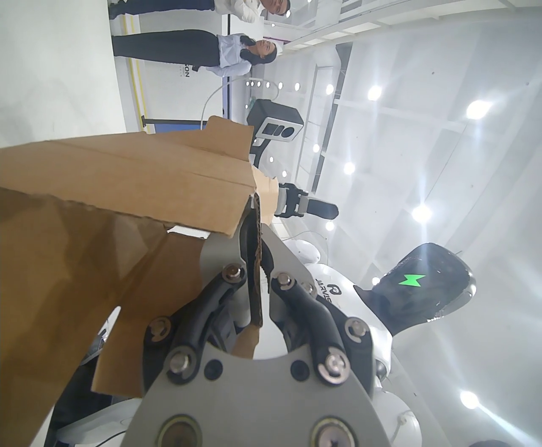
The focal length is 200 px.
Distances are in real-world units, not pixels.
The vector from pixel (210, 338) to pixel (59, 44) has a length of 49.7 cm.
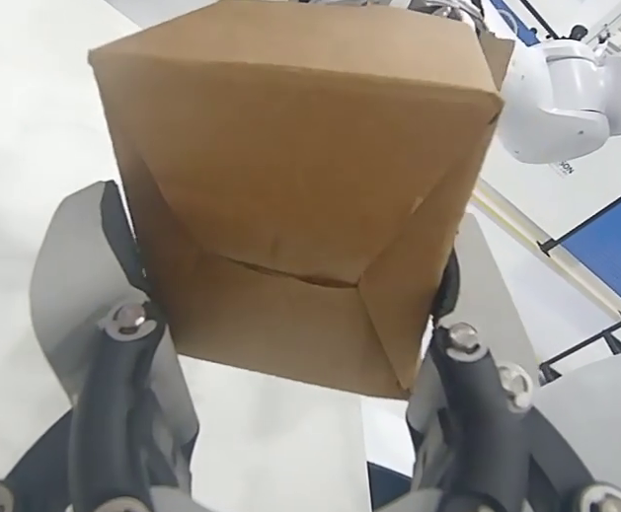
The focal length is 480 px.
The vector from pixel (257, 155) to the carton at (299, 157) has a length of 0.8 cm.
